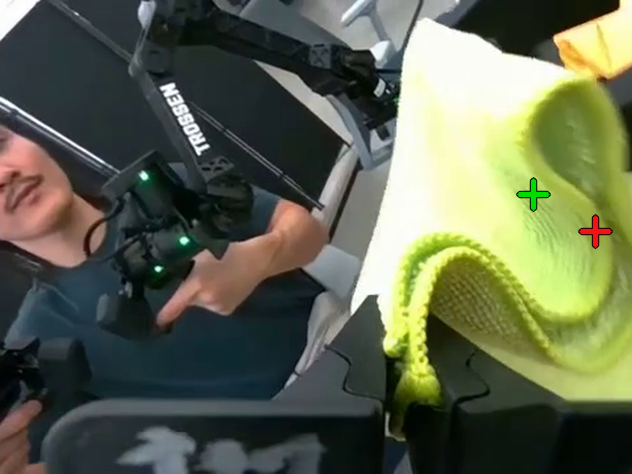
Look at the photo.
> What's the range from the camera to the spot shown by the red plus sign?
approx. 0.106 m
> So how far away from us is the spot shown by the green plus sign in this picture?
approx. 0.106 m
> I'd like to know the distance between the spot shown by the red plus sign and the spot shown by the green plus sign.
approx. 0.019 m
